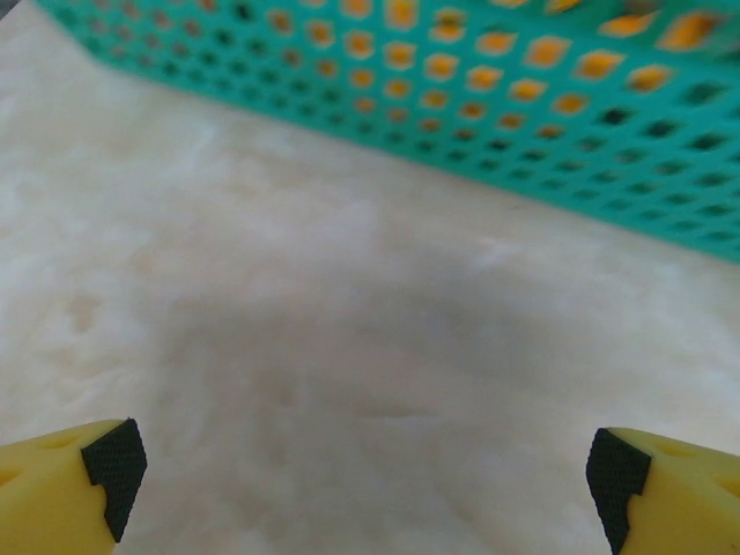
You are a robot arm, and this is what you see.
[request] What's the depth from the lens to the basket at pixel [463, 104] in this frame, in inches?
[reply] About 4.9 inches
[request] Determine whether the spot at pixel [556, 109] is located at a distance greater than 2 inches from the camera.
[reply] Yes
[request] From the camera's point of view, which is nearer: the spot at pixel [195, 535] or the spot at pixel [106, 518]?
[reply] The spot at pixel [106, 518]
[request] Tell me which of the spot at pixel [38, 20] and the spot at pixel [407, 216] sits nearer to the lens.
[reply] The spot at pixel [407, 216]
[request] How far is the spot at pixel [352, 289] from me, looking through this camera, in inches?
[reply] About 6.0 inches
